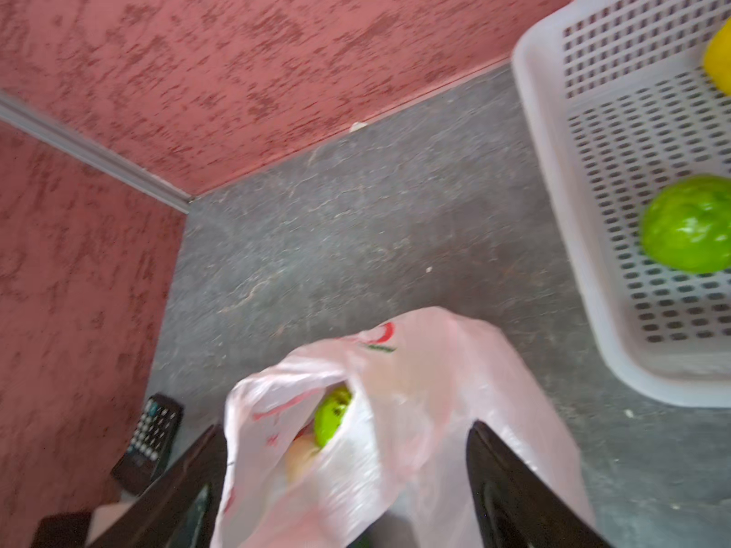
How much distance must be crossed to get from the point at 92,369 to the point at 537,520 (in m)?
0.860

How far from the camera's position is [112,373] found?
663mm

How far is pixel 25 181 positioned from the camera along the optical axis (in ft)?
1.839

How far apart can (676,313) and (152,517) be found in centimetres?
39.7

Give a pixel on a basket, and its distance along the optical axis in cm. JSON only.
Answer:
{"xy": [539, 142], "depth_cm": 29.4}

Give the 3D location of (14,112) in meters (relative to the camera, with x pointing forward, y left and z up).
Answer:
(0.542, 0.687, 0.296)

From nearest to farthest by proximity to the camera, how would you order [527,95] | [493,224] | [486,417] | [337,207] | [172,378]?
[486,417] < [527,95] < [493,224] < [337,207] < [172,378]

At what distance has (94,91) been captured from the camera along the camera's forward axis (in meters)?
0.523

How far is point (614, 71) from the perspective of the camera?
35.7 centimetres

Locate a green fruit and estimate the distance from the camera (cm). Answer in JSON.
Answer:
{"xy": [700, 223], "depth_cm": 25.2}

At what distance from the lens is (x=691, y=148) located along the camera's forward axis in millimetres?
323

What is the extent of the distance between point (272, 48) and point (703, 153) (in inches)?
20.97

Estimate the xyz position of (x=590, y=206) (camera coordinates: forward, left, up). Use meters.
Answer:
(0.351, -0.242, 0.069)

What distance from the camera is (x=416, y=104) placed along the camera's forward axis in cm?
52.1

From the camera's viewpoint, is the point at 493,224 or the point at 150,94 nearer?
the point at 493,224

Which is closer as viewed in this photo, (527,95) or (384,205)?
(527,95)

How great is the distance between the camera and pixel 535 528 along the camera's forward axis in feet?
0.214

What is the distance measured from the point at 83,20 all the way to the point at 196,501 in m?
0.643

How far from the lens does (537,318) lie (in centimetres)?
35.1
